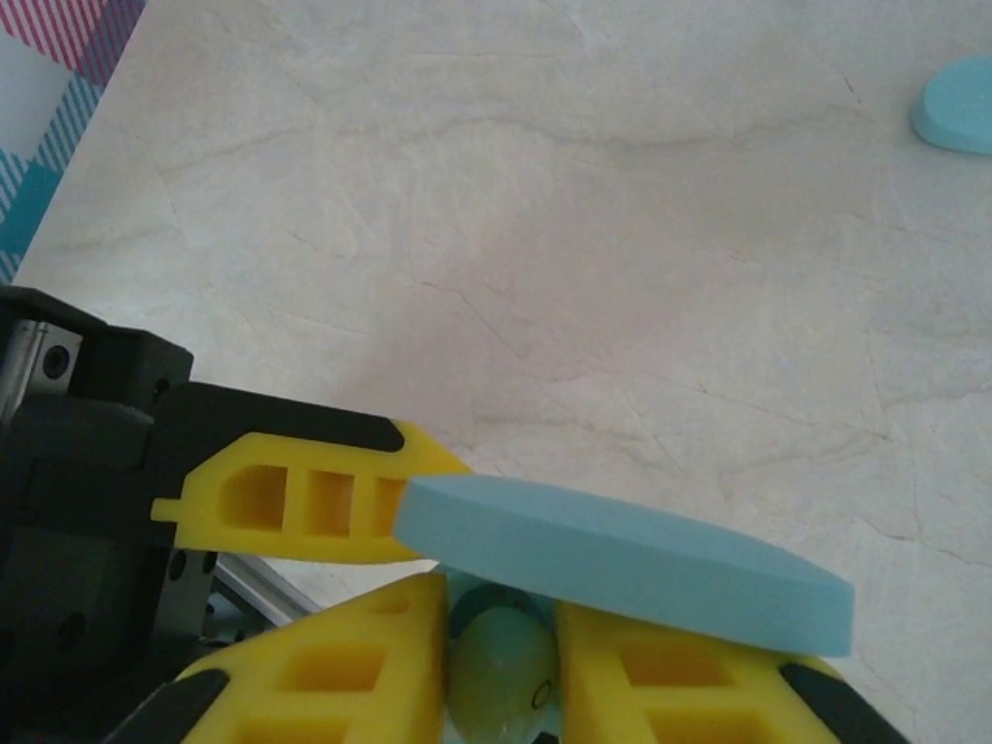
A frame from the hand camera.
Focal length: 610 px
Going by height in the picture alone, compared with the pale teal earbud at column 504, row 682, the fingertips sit higher.
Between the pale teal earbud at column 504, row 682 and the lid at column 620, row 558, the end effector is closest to the pale teal earbud.
